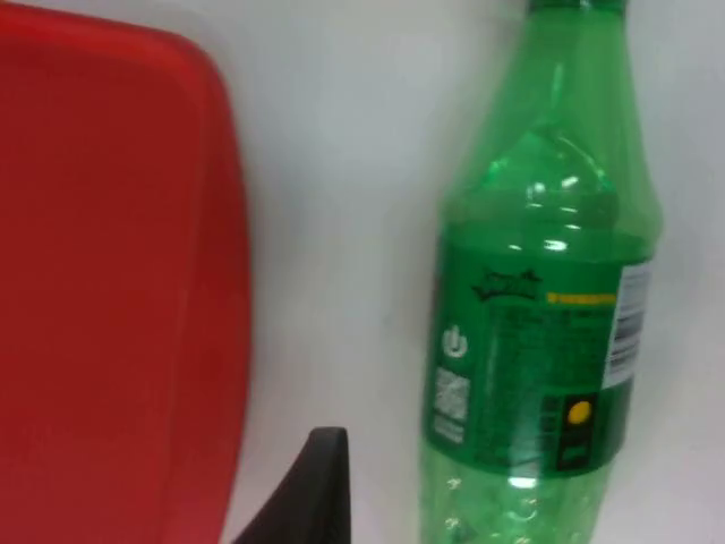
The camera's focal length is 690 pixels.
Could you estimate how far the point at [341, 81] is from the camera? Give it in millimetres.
About 230 mm from the camera.

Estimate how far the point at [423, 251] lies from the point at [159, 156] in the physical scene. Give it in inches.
The distance is about 3.8 in.

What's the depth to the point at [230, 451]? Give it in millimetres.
I'd say 251 mm.

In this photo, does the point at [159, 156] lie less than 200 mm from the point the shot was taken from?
no

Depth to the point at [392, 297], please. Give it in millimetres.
Around 243 mm.

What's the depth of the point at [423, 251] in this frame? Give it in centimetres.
23.7 cm.

